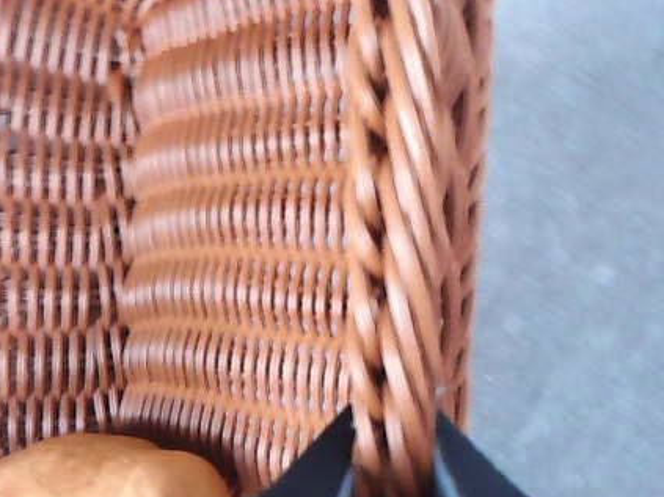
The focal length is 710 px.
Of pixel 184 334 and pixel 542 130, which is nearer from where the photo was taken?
pixel 184 334

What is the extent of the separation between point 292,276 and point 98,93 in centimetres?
11.1

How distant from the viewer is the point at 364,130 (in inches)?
4.28

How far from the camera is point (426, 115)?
0.342 feet

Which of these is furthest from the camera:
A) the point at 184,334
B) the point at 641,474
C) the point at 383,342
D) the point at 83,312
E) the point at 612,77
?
the point at 612,77

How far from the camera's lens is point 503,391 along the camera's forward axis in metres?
0.366

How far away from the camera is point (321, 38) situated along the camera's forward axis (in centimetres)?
20.3

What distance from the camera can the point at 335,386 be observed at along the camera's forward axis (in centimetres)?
17.8

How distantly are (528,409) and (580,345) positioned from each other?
4.3 cm

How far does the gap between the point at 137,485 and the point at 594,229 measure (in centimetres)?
27.5

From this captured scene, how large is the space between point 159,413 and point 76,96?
110 millimetres

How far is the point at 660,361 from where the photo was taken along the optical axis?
34.4cm

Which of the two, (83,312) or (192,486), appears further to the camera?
(83,312)

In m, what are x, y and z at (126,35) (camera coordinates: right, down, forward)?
(-0.070, -0.073, 0.256)

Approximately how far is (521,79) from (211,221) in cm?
25.4

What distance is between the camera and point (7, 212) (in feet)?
0.770

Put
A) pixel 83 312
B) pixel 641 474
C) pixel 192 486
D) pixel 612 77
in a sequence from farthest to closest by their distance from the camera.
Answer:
1. pixel 612 77
2. pixel 641 474
3. pixel 83 312
4. pixel 192 486

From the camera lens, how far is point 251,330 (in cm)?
19.8

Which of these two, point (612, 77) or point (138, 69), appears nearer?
point (138, 69)

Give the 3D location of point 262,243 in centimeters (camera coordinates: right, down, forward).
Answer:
(-1.9, -0.1, 20.3)

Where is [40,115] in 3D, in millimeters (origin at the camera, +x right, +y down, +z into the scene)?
(-95, -43, 245)

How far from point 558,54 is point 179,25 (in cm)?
24.4

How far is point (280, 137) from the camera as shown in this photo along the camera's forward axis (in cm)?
20.9
